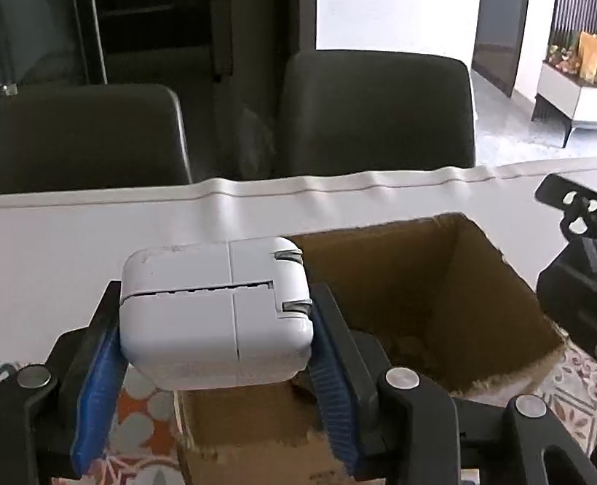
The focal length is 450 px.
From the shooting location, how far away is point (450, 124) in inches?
32.05

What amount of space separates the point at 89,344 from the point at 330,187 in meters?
0.56

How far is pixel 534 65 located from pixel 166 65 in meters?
2.52

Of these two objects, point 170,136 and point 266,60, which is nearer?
point 170,136

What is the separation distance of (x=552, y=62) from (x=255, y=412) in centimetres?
278.3

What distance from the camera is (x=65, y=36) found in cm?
124.2

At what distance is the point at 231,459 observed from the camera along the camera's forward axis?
19.4cm

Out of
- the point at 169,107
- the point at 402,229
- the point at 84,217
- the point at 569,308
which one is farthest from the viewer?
the point at 169,107

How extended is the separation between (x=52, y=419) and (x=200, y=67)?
10.114 ft

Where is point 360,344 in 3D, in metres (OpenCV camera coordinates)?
(0.014, 0.022, 0.094)

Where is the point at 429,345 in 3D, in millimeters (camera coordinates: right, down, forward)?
(128, 101, 415)

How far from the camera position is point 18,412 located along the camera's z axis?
0.06 metres

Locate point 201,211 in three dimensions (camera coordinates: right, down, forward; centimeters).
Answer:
(-12.7, -4.0, 57.7)

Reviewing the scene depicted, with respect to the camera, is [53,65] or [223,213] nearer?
[223,213]

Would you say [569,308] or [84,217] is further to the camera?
[84,217]

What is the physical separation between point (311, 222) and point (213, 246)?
1.553 feet

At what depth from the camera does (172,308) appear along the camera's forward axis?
0.10 metres

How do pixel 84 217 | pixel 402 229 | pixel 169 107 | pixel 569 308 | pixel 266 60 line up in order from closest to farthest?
pixel 569 308, pixel 402 229, pixel 84 217, pixel 169 107, pixel 266 60

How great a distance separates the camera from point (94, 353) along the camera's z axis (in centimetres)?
8.2

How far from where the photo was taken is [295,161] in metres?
0.81

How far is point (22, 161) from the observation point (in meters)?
0.60

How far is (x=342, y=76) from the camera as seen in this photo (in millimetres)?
771

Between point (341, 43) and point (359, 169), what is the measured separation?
2.394 feet
